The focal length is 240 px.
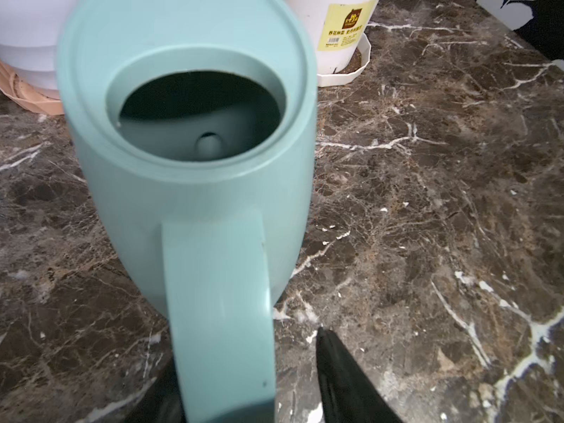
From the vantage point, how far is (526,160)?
336mm

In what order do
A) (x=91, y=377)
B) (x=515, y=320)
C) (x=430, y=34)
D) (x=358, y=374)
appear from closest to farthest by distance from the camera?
(x=358, y=374), (x=91, y=377), (x=515, y=320), (x=430, y=34)

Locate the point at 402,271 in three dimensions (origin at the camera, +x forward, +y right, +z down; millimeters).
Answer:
(233, 111, 52)

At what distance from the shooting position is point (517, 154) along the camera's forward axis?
339 mm

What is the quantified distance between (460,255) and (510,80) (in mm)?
357

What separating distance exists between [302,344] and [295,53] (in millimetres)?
187

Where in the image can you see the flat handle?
[219, 293]

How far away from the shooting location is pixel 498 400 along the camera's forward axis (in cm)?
20.2

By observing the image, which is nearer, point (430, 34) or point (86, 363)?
point (86, 363)

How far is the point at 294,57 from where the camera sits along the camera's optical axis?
0.067m

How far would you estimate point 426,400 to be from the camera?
0.192 meters

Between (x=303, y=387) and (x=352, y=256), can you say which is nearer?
(x=303, y=387)

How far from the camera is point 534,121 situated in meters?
0.380

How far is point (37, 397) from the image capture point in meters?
0.145

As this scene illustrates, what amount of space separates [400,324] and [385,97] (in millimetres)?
280

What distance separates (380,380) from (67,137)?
36.0 centimetres

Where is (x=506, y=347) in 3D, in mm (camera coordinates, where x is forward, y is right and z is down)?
(222, 189, 108)

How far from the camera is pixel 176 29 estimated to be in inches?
2.56
